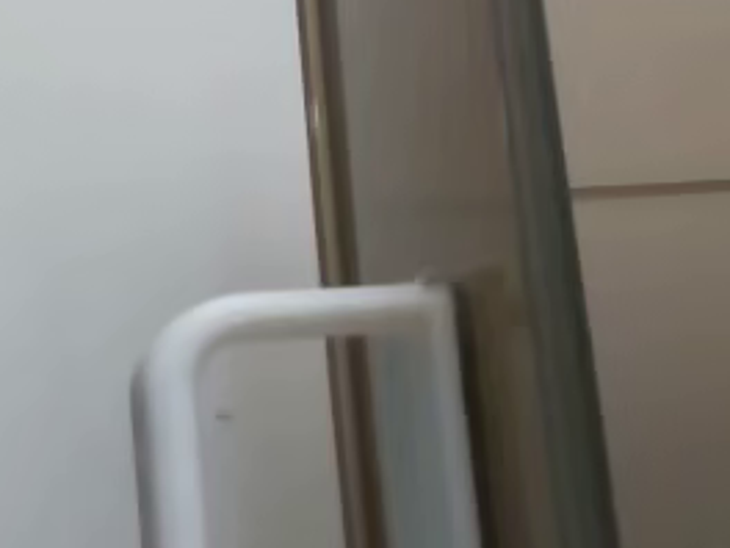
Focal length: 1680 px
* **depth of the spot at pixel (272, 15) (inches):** 13.3
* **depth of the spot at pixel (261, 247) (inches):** 13.0
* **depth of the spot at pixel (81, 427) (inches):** 12.5
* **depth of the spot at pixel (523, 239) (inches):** 6.5
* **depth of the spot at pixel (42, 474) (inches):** 12.4
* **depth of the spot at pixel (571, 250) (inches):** 6.4
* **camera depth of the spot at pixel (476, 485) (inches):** 7.1
